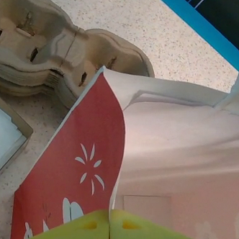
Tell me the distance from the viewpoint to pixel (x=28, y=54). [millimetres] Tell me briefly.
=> The photo places pixel (x=28, y=54) at a depth of 319 millimetres.
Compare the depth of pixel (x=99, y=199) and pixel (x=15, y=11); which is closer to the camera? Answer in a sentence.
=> In this photo, of pixel (x=99, y=199) and pixel (x=15, y=11), the one closer to the camera is pixel (x=99, y=199).
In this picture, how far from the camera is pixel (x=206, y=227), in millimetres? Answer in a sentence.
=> From the viewpoint of this photo, pixel (x=206, y=227) is 284 millimetres away.
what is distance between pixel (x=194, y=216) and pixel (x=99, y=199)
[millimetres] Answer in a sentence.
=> Taking depth into account, pixel (x=194, y=216) and pixel (x=99, y=199) are 226 millimetres apart.
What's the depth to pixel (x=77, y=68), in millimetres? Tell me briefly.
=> Pixel (x=77, y=68) sits 309 millimetres from the camera.
